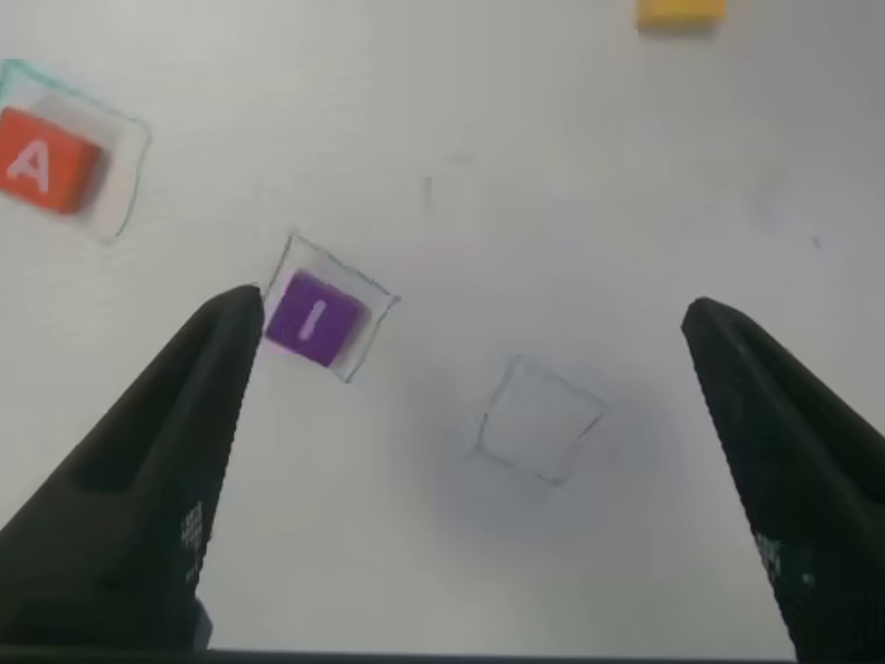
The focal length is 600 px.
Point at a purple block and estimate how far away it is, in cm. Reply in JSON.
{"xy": [318, 312], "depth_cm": 24.4}
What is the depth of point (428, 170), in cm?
24.7
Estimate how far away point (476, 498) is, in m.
0.284
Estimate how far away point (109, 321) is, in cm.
25.0
